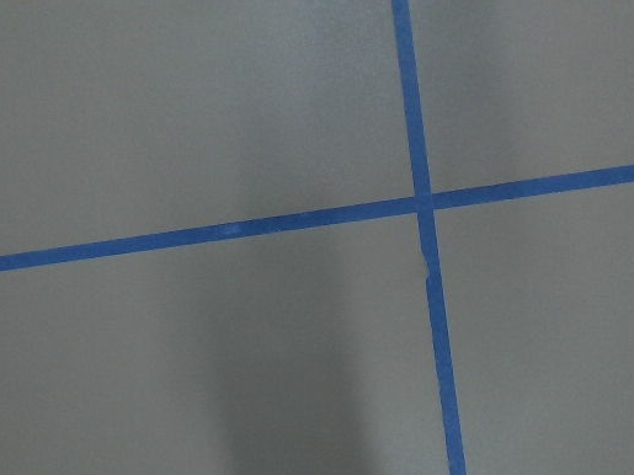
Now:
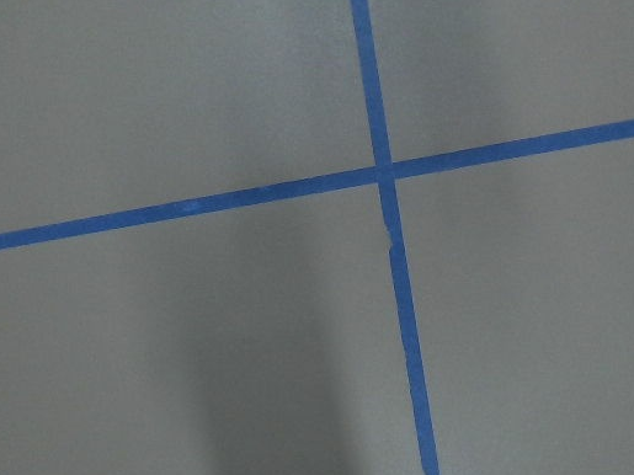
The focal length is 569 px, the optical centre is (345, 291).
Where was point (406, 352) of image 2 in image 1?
[440, 380]
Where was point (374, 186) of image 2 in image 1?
[413, 216]
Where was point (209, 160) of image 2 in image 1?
[251, 185]
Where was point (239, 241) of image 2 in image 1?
[277, 266]
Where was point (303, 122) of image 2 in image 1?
[344, 151]
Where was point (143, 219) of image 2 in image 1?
[183, 241]
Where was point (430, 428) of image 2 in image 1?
[461, 457]
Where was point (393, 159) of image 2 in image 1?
[432, 190]
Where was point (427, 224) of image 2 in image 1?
[464, 255]
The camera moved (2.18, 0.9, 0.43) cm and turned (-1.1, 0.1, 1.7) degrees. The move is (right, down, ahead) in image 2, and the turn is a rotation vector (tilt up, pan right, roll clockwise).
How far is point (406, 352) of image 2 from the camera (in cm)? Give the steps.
In image 1: (440, 380)
Lens distortion: small
Corrected for the turn = (440, 380) rotated by (1.1, -0.1, -1.7) degrees = (441, 366)
Shift in x = 441 - 406 = 35 px
Pixels from centre = 441 - 345 = 96 px
Depth = (focal length · move right - pixels from centre · move ahead) / shift = (569 · 2.18 - 96 · 0.43) / 35 = (1240.42 - 41.28) / 35 = 1199.14 / 35 = 34.3 cm
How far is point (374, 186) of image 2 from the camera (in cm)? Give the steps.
In image 1: (413, 216)
Lens distortion: small
Corrected for the turn = (413, 216) rotated by (1.1, -0.1, -1.7) degrees = (410, 203)
Shift in x = 410 - 374 = 36 px
Pixels from centre = 410 - 345 = 65 px
Depth = (focal length · move right - pixels from centre · move ahead) / shift = (569 · 2.18 - 65 · 0.43) / 36 = (1240.42 - 27.95) / 36 = 1212.47 / 36 = 33.7 cm
